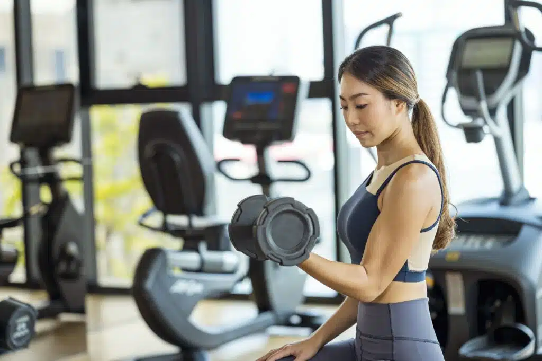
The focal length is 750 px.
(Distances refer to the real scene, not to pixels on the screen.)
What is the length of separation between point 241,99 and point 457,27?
4.71 feet

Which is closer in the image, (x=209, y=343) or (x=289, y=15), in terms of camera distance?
(x=209, y=343)

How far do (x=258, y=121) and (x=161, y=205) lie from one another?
0.64 m

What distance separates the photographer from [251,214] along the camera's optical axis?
141cm

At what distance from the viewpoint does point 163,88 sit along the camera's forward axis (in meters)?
5.04

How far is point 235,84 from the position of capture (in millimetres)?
3887

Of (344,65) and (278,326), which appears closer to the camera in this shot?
(344,65)

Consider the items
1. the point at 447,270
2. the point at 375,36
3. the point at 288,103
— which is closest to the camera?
the point at 447,270

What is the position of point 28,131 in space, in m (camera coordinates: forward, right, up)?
(3.36, -1.08, 0.22)

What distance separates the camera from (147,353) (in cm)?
387

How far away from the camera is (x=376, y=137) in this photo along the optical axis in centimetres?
169

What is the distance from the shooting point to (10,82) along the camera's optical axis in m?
3.20

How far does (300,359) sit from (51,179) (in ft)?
6.89

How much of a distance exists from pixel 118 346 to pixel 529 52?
2.54 meters

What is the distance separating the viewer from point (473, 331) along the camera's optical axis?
3.16m

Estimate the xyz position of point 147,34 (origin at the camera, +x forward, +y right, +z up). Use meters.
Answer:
(5.16, -0.85, 1.00)

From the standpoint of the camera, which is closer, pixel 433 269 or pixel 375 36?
pixel 433 269

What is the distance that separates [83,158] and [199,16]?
4.84 feet

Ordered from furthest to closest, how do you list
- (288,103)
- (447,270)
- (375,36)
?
1. (375,36)
2. (288,103)
3. (447,270)

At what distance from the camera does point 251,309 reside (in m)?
4.83

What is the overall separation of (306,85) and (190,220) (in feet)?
2.98

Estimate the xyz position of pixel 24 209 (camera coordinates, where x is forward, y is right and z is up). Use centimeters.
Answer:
(340, -112, -13)

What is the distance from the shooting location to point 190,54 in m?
4.98
